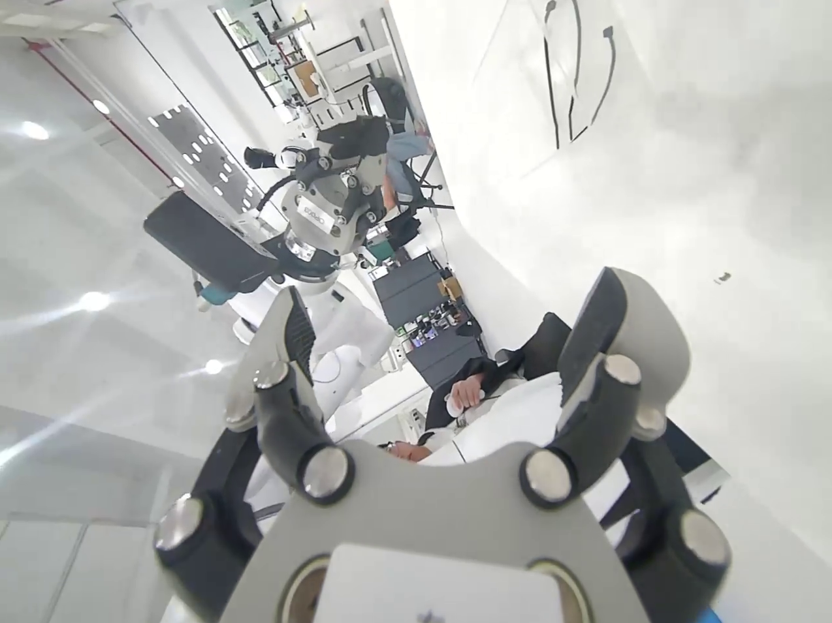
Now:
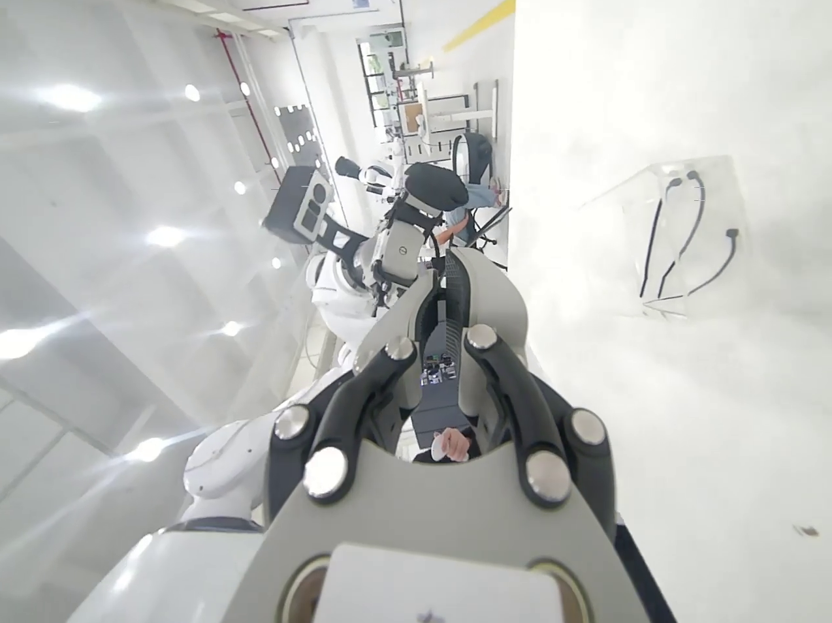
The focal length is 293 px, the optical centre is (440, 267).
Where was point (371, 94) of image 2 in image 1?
[254, 69]
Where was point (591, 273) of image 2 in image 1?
[515, 152]
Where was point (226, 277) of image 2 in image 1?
[182, 319]
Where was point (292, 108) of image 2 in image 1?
[169, 113]
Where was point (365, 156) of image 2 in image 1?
[274, 140]
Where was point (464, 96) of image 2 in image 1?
[355, 39]
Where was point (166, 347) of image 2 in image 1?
[151, 409]
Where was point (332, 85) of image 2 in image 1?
[203, 70]
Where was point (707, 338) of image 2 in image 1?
[616, 155]
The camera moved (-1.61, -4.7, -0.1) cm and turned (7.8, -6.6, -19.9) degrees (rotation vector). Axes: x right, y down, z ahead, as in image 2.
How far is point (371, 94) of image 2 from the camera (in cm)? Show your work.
Same point in image 1: (254, 69)
Lens distortion: small
Without the rotation = (254, 69) rotated by (-7.8, 6.6, 19.9) degrees = (371, 91)
Parallax in y = 91 - 94 = -3 px, too small to triangulate
Depth ~ 537.0 cm
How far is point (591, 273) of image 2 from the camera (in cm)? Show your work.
Same point in image 1: (515, 152)
Lens distortion: small
Without the rotation = (515, 152) rotated by (-7.8, 6.6, 19.9) degrees = (577, 229)
Parallax in y = 229 - 273 = -44 px
Pixels from centre = 229 - 267 = -38 px
Depth = (focal length * move down - pixels from centre * move ahead) / parallax = (293 * (-4.7) - (-38) * (-0.1)) / (-44) = (-1377.1 - 3.8) / (-44) = -1380.9 / (-44) = 31.4 cm
